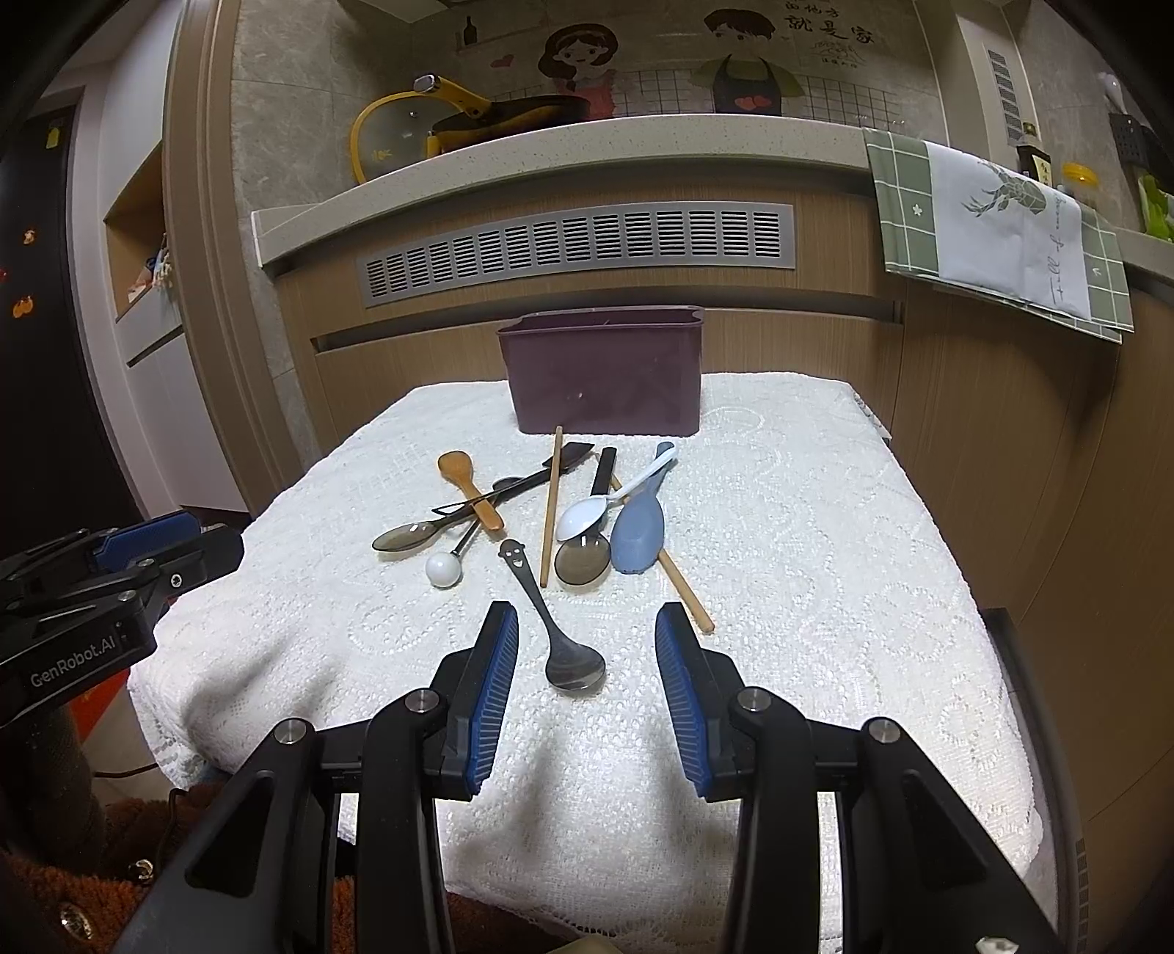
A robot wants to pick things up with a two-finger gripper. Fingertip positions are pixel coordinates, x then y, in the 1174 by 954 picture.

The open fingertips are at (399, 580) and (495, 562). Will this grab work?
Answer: Yes

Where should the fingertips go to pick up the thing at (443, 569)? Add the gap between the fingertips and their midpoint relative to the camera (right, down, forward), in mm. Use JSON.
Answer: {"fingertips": [[404, 582], [489, 564]], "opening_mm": 57, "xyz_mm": [-86, 47, 269]}

